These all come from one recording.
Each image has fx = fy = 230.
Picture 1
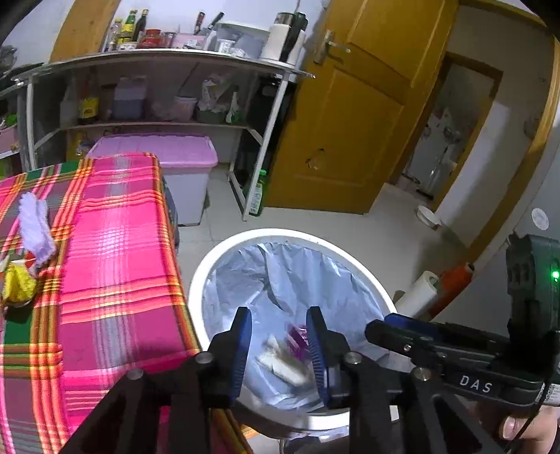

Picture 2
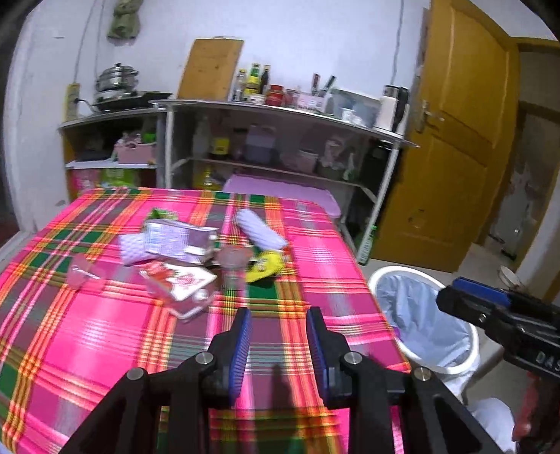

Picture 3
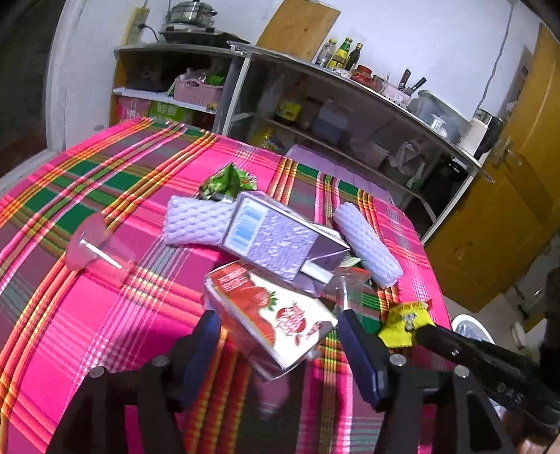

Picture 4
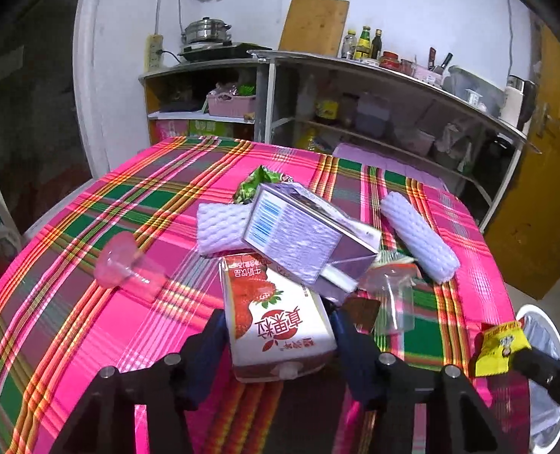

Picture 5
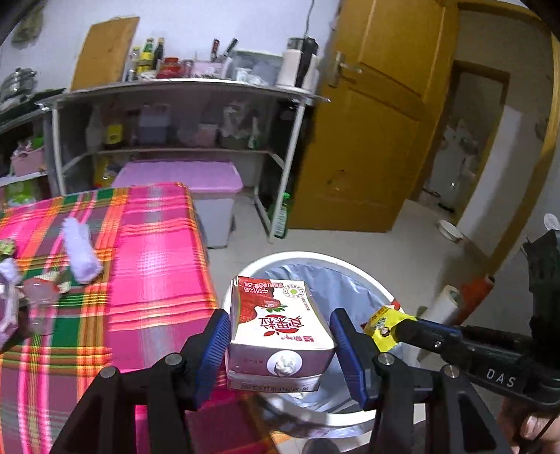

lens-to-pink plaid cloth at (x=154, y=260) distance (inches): 9.1
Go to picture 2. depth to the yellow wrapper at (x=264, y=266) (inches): 10.7
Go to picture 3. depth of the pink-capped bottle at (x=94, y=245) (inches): 4.6
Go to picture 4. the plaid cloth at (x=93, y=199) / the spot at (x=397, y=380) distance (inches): 14.2
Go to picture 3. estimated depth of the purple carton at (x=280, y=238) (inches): 5.2
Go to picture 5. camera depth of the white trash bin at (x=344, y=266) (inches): 13.4
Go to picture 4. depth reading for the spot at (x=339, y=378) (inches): 4.5
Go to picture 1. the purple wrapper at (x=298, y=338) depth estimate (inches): 12.9
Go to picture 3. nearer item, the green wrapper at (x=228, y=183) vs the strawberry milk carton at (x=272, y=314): strawberry milk carton
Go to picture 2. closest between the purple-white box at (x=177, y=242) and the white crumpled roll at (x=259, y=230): purple-white box
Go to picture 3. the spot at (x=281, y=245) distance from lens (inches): 5.2
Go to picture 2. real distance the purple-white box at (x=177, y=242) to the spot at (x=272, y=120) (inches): 46.9
